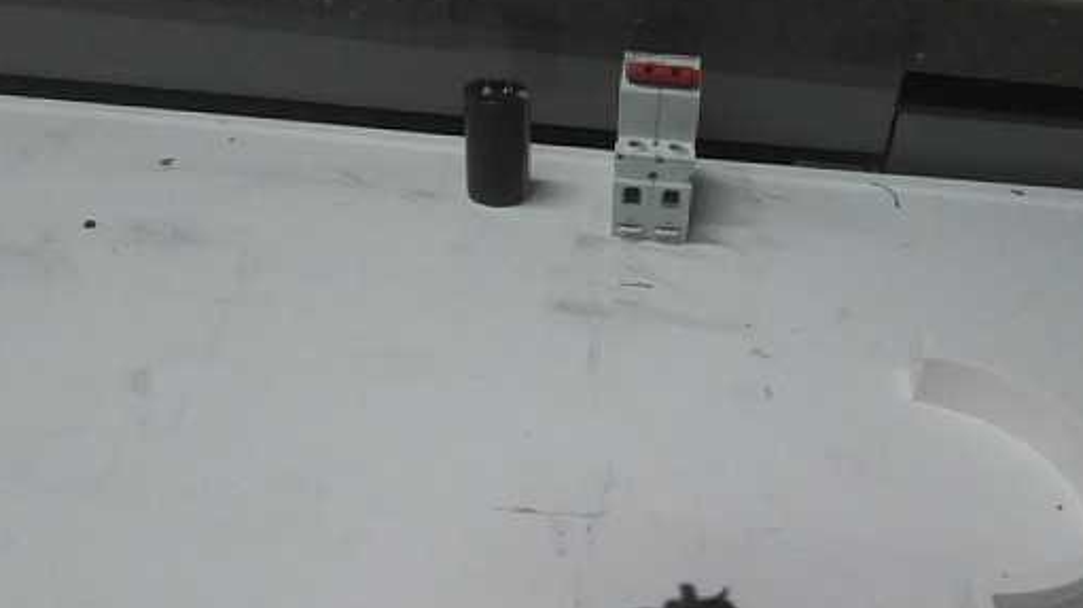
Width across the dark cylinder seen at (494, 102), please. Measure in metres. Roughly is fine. The breadth of the dark cylinder seen at (494, 102) is about 0.03 metres.
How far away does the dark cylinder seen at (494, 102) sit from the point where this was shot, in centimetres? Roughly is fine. The distance between the lens and the dark cylinder seen at (494, 102) is 47 centimetres.
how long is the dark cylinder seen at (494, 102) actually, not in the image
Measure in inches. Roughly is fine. At full length, the dark cylinder seen at (494, 102) measures close to 2 inches.
